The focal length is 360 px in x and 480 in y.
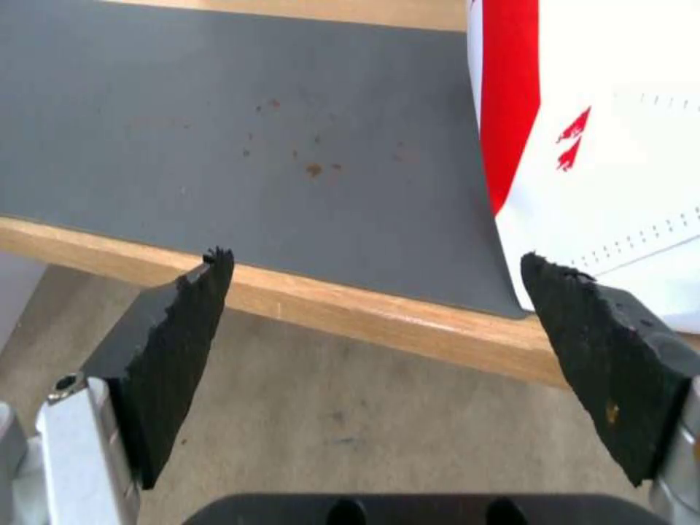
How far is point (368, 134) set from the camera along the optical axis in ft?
1.191

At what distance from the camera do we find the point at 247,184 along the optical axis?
0.316m

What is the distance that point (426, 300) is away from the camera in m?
0.246

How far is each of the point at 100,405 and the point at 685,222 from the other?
264 mm

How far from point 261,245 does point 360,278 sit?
0.080 metres

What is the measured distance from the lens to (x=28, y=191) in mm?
308

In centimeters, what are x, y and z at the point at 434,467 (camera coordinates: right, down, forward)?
(21.0, 39.7, 89.7)

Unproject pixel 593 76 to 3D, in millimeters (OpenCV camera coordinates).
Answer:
(115, -65, 167)

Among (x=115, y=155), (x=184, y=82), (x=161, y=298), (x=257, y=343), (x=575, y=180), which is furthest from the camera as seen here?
(x=257, y=343)

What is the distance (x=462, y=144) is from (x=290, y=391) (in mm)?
795

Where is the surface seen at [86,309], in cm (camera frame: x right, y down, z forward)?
(-92.1, 13.2, 122.5)

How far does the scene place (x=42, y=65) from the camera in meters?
0.441

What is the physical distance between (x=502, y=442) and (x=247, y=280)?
2.965ft

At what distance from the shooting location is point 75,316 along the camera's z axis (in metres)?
1.210

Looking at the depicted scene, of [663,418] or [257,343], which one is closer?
[663,418]

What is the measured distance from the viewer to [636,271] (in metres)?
0.210

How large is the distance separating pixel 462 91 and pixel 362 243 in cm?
23.2

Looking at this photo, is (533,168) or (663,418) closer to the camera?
(663,418)

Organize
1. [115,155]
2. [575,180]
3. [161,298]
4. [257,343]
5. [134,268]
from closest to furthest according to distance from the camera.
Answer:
1. [161,298]
2. [575,180]
3. [134,268]
4. [115,155]
5. [257,343]

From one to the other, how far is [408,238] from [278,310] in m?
0.108

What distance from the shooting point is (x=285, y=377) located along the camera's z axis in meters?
1.027

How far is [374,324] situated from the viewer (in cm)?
24.5

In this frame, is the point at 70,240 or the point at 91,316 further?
the point at 91,316
